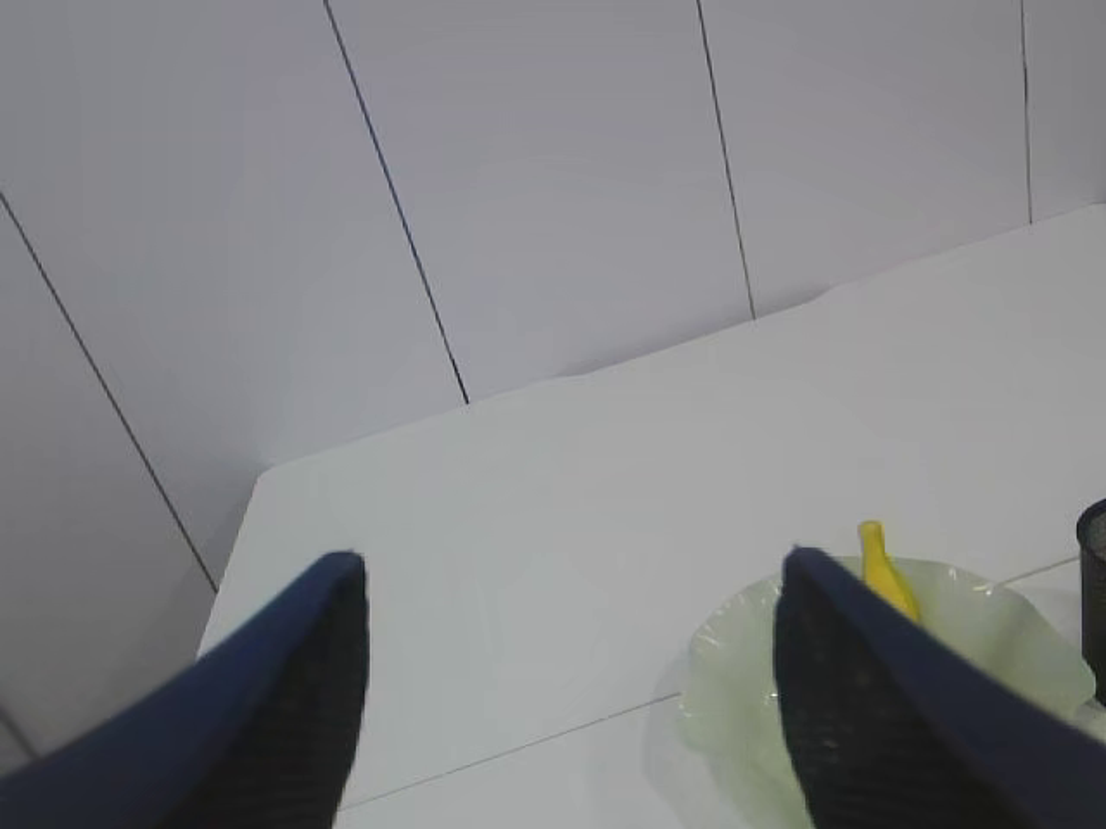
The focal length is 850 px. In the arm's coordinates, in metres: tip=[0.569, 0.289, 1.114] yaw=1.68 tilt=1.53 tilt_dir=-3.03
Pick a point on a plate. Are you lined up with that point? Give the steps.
Plate: at (743, 689)
Spot straight below the gripper: below the image
Error right in the image ≈ 0.046 m
Error up in the image ≈ 0.308 m
Image right, in the arm's axes = (cos(yaw), sin(yaw)) = (cos(1.68), sin(1.68)) = (-0.109, 0.994)
Image up, in the arm's axes = (-sin(yaw), cos(yaw)) = (-0.994, -0.109)
Move = error right × image right + error up × image up = 0.046 × (-0.109, 0.994) + 0.308 × (-0.994, -0.109) = (-0.311, 0.012) m
New position = tip + move = (0.569, 0.289) + (-0.311, 0.012) = (0.258, 0.301) m
Distance to move = √((-0.311)² + 0.012²) = 0.311 m
Lined up (within 0.02 m)? 0.311 ≥ 0.02, so no
